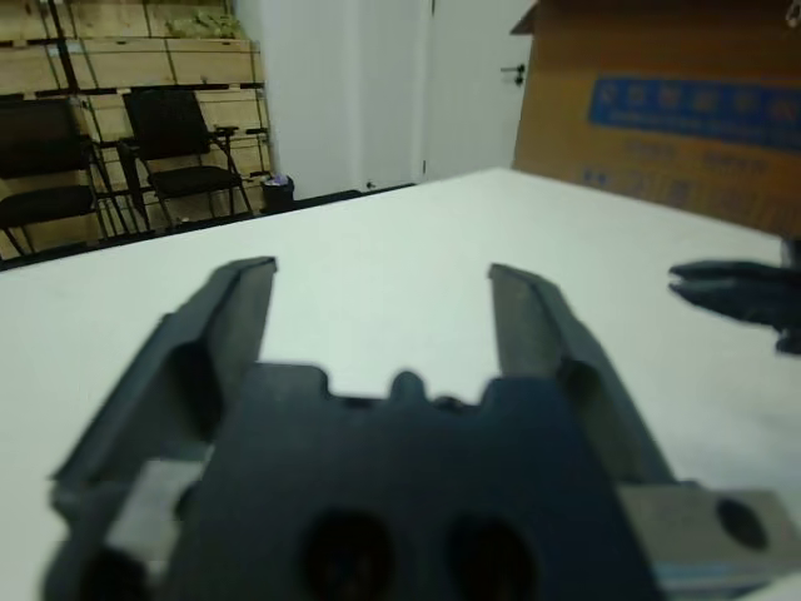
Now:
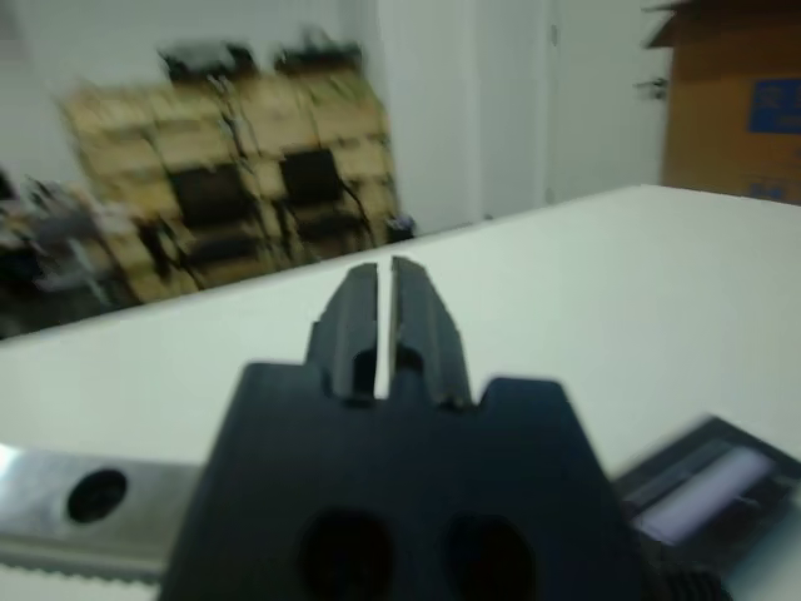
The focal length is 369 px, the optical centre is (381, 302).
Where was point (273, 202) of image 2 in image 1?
[119, 149]
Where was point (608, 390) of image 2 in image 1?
[463, 375]
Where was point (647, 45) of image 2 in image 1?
[512, 31]
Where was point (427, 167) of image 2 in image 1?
[306, 125]
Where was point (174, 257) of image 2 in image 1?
out of view
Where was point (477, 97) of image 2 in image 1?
[358, 56]
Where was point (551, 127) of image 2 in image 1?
[427, 99]
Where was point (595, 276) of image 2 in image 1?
[457, 258]
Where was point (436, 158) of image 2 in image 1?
[316, 117]
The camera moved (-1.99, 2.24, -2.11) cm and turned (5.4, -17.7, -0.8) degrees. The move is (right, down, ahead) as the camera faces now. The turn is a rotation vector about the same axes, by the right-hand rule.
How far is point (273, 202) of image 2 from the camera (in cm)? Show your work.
In image 1: (119, 149)
Lens distortion: small
Corrected for the turn = (119, 149) rotated by (-5.4, 17.7, 0.8) degrees = (270, 205)
Parallax in x = 270 - 273 = -3 px, too small to triangulate
Depth by eye ≈ 282.2 cm
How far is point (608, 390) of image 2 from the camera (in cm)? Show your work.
In image 1: (463, 375)
Lens distortion: small
Corrected for the turn = (463, 375) rotated by (-5.4, 17.7, 0.8) degrees = (599, 427)
Parallax in y = 427 - 390 = 37 px
Pixels from centre = 427 - 302 = 125 px
Depth = (focal length * move down - pixels from centre * move ahead) / parallax = (369 * 2.24 - 125 * (-2.11)) / 37 = (826.56 - (-263.75)) / 37 = 1090.31 / 37 = 29.5 cm
